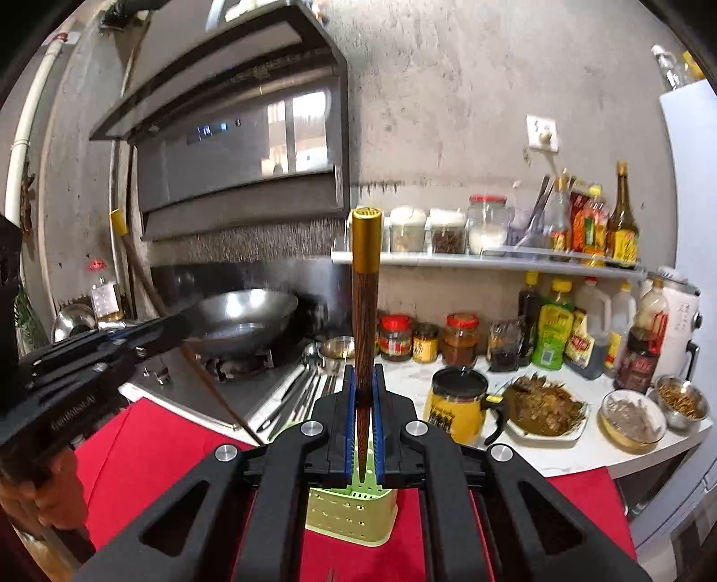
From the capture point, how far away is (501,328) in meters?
0.622

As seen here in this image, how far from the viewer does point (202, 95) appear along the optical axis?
53.3 cm

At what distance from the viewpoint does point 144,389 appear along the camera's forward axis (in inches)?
20.75

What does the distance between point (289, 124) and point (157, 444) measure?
31.52 inches

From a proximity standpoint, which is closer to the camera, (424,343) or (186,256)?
(424,343)

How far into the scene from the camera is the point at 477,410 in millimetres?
353

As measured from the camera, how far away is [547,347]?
0.594 m

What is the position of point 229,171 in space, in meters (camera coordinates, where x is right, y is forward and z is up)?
(-0.391, 0.676, 0.396)

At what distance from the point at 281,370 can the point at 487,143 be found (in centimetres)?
77.3

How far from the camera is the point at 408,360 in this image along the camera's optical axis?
718 mm

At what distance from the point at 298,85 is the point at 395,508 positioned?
2.974 feet

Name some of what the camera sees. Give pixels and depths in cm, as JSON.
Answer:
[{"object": "white counter", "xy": [559, 452], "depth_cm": 34.2}]

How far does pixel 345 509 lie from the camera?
0.740 ft

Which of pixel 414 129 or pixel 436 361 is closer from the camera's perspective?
pixel 414 129

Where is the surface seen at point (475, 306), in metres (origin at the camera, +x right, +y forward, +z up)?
(0.298, 0.684, -0.001)

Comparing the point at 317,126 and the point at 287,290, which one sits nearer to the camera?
the point at 317,126

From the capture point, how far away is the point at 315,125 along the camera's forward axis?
58.2 cm

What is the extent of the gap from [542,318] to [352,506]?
0.628m
